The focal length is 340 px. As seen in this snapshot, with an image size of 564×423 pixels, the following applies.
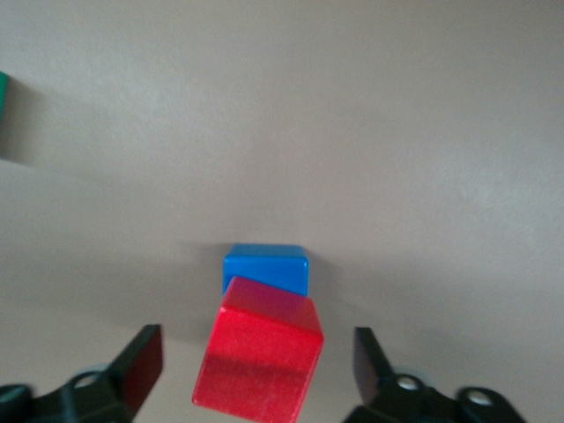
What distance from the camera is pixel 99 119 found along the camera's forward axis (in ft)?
0.772

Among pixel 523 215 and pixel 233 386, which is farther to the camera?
pixel 523 215

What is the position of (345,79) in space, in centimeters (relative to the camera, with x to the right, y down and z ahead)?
(4.3, -9.3, 23.9)

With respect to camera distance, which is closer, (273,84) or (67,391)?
(67,391)

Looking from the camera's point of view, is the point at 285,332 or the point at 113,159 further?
the point at 113,159

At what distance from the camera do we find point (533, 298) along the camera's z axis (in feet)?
0.835

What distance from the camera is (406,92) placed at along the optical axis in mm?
241

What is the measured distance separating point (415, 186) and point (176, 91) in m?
0.182

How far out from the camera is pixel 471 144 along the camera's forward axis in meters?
0.245

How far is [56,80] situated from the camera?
233mm

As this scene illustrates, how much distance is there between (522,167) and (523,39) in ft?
0.298

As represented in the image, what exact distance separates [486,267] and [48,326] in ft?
1.062

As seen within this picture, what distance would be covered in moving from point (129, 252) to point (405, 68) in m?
0.236

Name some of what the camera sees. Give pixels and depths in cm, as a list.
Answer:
- red block (259, 358): 15.1 cm
- blue block (264, 266): 19.9 cm

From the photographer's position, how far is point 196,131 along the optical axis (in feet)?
0.781

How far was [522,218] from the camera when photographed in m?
0.250

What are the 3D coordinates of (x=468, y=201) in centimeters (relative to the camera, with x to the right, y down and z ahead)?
(13.4, -0.8, 24.8)

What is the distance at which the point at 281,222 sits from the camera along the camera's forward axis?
0.802ft
